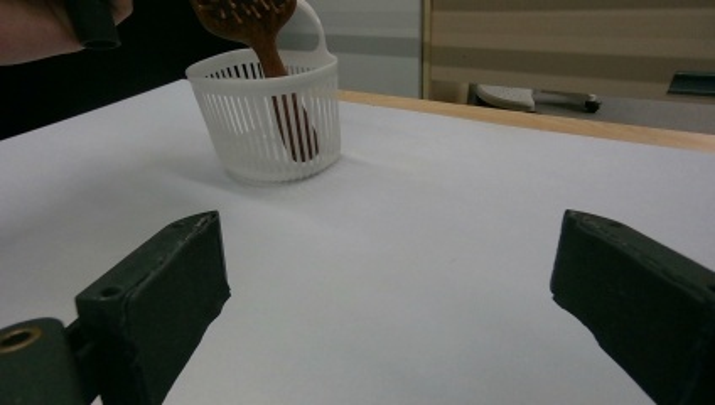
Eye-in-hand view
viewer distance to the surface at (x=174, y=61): 1.035 metres.
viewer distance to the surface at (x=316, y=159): 0.328 metres.
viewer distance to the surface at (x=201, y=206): 0.310 metres.
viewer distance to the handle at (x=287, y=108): 0.295 metres.
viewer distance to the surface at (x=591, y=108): 1.788 metres.
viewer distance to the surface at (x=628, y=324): 0.073 metres.
